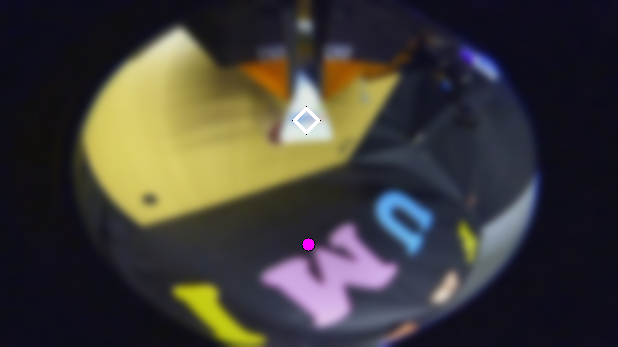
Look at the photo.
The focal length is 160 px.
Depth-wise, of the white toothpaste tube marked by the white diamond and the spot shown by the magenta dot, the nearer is the white toothpaste tube marked by the white diamond.
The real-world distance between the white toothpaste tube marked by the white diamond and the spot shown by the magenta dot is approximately 44.6cm.
